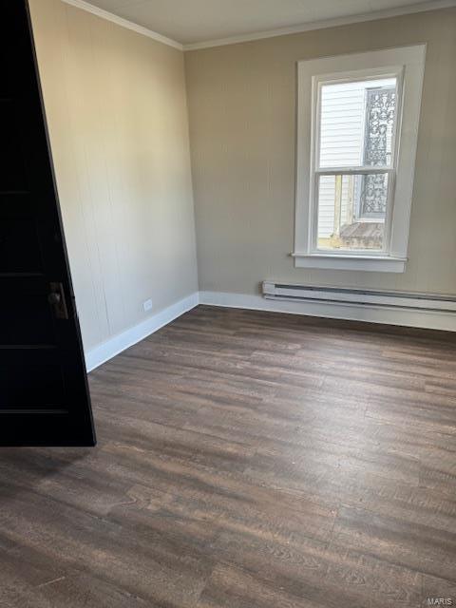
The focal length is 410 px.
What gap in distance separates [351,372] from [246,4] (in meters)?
2.90

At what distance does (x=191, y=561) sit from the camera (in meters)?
1.68

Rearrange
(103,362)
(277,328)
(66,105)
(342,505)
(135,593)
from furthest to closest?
1. (277,328)
2. (103,362)
3. (66,105)
4. (342,505)
5. (135,593)

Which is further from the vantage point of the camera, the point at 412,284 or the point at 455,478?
the point at 412,284

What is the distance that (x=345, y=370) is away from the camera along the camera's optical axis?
3236mm

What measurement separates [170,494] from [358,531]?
0.89 m

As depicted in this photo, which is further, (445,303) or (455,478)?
(445,303)

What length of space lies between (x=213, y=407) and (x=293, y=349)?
1.14m

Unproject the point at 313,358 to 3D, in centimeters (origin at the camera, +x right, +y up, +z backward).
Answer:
(72, -46, -346)

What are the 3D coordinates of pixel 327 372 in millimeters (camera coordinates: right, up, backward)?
(769, -534, -3215)

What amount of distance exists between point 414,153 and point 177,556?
3559 millimetres

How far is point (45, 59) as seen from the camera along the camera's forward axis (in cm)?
273

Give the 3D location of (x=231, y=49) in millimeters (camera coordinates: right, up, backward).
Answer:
(32, 2463, -4020)

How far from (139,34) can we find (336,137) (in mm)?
1964

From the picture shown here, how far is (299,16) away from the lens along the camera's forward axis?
346 cm

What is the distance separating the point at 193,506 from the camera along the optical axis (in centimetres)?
197

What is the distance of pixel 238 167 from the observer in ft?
14.2

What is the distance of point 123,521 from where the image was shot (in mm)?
1889

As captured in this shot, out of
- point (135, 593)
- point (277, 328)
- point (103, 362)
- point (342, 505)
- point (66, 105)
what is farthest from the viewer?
point (277, 328)

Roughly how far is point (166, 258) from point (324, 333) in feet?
5.78

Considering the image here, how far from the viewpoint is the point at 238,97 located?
4.13 metres

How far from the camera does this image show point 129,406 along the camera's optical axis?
2.84 m

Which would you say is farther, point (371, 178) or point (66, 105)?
point (371, 178)
